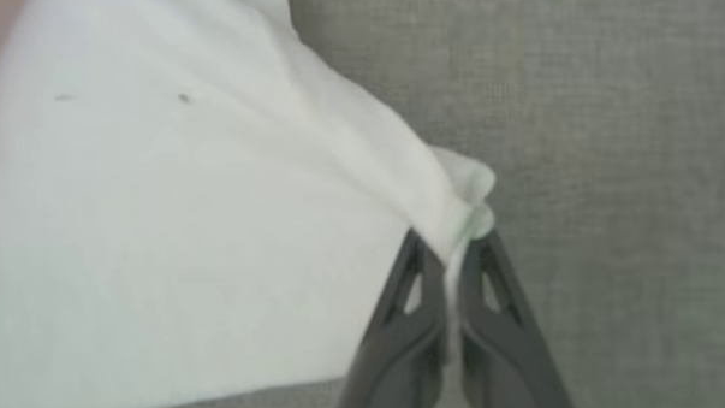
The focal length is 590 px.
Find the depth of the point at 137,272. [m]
Around 0.173 meters
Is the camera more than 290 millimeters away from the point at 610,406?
Nope
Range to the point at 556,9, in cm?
Around 15.6 centimeters
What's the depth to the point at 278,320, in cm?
Around 15.7 centimeters
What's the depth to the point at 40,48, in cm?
Around 17.7 centimeters
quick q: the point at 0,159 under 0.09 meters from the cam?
Nope
